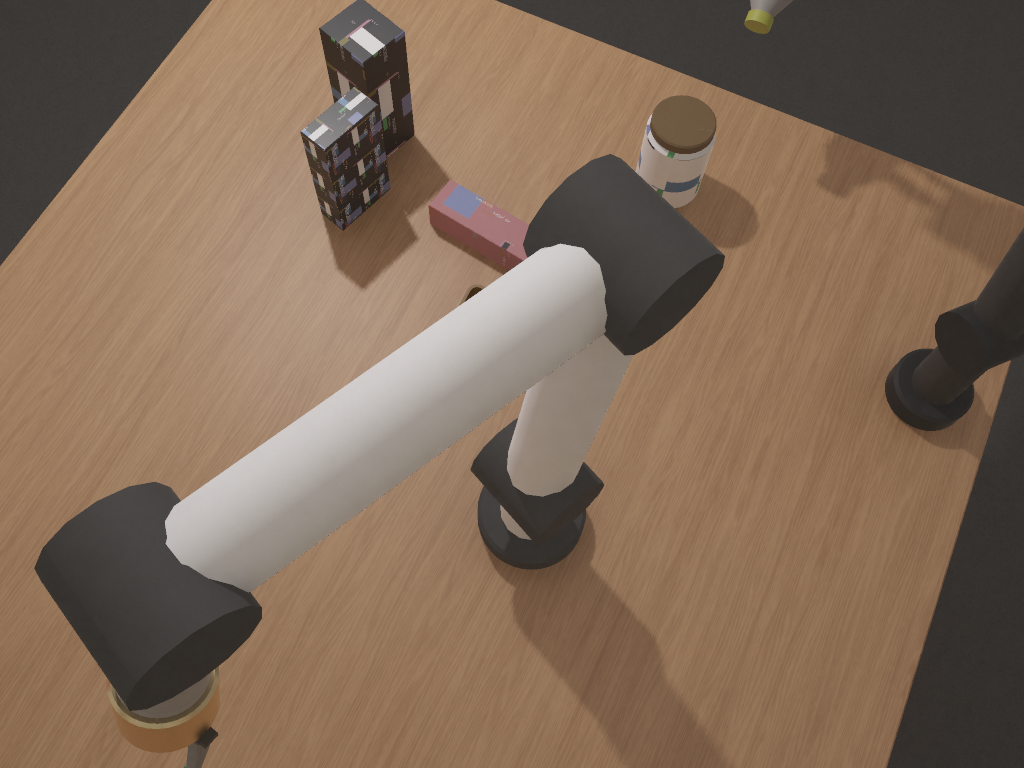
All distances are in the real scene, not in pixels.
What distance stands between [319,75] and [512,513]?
71.4 cm

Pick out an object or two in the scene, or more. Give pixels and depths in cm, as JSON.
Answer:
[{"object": "jar", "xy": [677, 148], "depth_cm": 117.2}]

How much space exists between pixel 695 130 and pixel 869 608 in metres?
0.573

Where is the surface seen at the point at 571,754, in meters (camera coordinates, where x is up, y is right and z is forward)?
(-0.376, 0.060, 1.021)

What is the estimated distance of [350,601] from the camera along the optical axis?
42.38 inches

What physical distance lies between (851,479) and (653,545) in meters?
0.244

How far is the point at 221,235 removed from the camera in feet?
4.105

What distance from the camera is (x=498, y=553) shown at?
3.528 ft

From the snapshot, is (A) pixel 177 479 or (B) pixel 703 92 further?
(B) pixel 703 92

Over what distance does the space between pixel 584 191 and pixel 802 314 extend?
67.7cm

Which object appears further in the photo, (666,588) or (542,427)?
(666,588)

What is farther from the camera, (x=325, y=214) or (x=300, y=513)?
(x=325, y=214)

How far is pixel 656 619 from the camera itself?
3.536ft

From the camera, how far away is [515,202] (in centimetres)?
128.3

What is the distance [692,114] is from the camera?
3.893ft

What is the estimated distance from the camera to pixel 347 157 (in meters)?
1.154

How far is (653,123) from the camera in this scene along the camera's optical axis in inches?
46.47

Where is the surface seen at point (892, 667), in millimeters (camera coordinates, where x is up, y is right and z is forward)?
(-300, 402, 1065)
